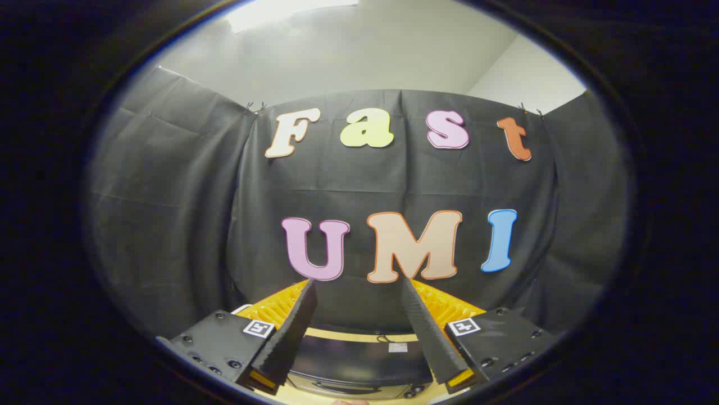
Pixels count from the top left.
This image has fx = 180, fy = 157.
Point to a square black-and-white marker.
258,328
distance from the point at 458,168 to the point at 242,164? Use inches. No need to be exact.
39 inches
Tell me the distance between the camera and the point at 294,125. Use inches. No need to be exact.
The camera is 30 inches from the point at 294,125.
